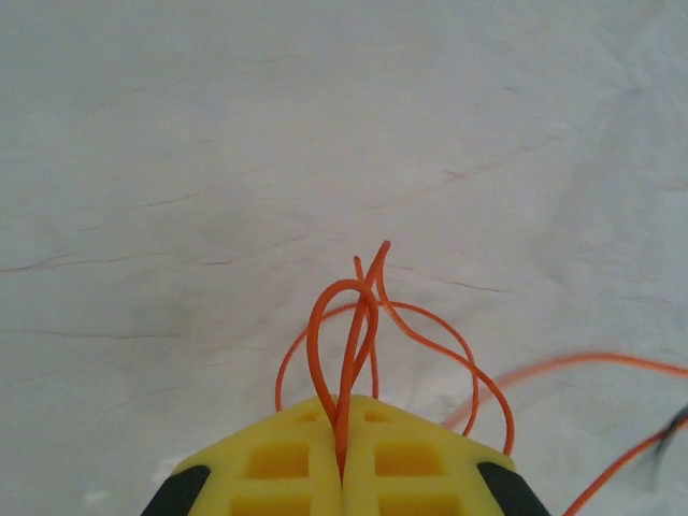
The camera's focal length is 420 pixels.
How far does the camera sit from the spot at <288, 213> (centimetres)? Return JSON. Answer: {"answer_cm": 14.2}
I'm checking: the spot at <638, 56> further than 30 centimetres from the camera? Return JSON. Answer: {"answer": false}
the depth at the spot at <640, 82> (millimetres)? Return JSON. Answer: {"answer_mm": 181}
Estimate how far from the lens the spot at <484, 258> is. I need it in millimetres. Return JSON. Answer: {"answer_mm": 165}
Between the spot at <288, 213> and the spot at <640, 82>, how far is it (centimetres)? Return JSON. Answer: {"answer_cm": 16.4}
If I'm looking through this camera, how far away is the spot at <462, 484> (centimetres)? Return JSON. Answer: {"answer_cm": 5.8}
